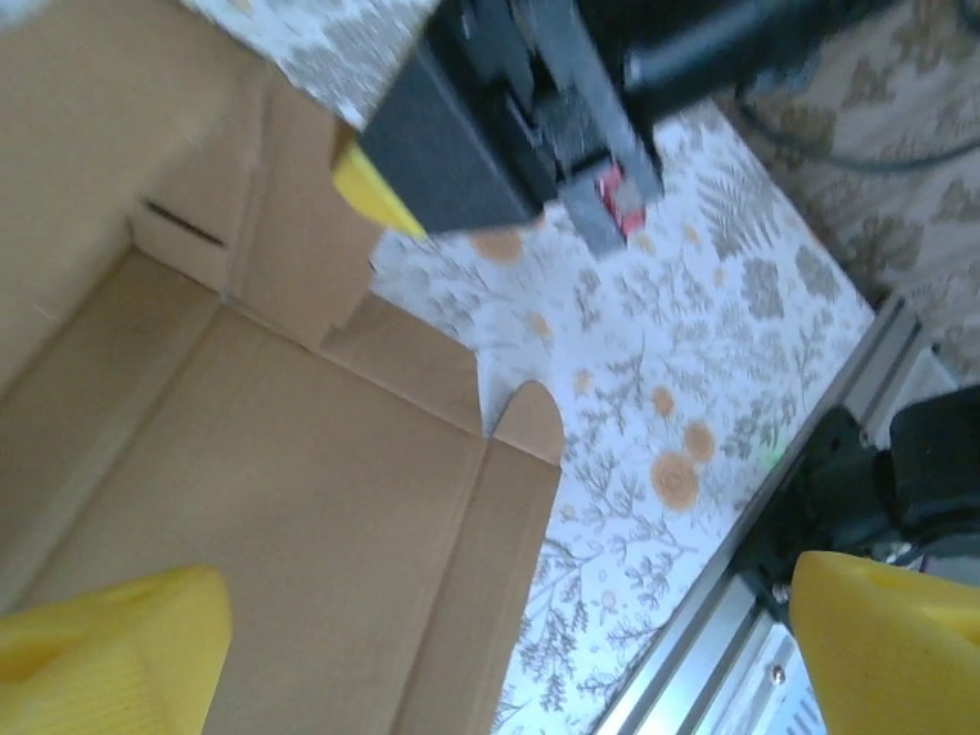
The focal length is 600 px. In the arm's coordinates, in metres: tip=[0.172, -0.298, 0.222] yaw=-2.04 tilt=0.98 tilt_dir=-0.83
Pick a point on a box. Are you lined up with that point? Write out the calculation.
Box: pixel (273, 429)
Going straight down, the gripper lands at: (289, 626)
Offset right in the picture ≈ -0.020 m
Offset up in the picture ≈ 0.090 m
Picture right, in the arm's axes = (cos(yaw), sin(yaw)) = (cos(-2.04), sin(-2.04)) = (-0.452, -0.892)
Picture up, in the arm's axes = (-sin(yaw), cos(yaw)) = (0.892, -0.452)
Move = offset right × picture right + offset up × picture up = -0.020 × (-0.452, -0.892) + 0.090 × (0.892, -0.452) = (0.089, -0.023) m
New position = tip + move = (0.172, -0.298) + (0.089, -0.023) = (0.261, -0.321) m
Distance to move = √(0.089² + (-0.023)²) = 0.092 m
Lined up (within 0.02 m)? 0.092 ≥ 0.02, so no
